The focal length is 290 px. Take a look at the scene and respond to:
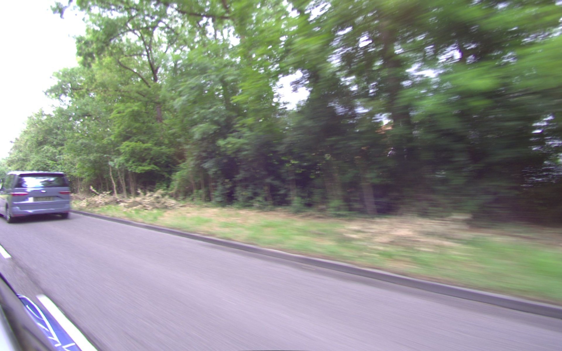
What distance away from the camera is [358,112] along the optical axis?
7373mm

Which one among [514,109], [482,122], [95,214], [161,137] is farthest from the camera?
[161,137]

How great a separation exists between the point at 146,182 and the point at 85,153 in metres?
4.47

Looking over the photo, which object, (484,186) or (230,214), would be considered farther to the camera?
(230,214)

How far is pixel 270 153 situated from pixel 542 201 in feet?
27.4

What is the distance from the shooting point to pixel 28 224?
1071 centimetres

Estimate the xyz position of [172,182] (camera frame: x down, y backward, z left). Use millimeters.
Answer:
(519, -18289, 6542)

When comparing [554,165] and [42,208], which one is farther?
[42,208]

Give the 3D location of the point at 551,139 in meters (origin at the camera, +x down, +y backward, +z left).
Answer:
(-0.65, -5.57, -5.24)

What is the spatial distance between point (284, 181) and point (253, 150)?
1925 millimetres

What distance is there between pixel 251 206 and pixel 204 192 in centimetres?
299

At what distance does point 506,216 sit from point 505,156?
1310mm

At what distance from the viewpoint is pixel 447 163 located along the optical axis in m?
7.24

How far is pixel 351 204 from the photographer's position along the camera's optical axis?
877 centimetres

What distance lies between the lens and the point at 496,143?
20.5ft

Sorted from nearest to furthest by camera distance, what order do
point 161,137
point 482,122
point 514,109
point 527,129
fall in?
point 514,109
point 482,122
point 527,129
point 161,137

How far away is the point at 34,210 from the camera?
31.3ft

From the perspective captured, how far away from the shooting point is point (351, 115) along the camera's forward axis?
7544 millimetres

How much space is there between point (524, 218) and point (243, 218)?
707cm

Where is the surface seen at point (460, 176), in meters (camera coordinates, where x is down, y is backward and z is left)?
(0.03, -6.48, -4.08)

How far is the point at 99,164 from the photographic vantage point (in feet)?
62.9

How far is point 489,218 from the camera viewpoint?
706cm
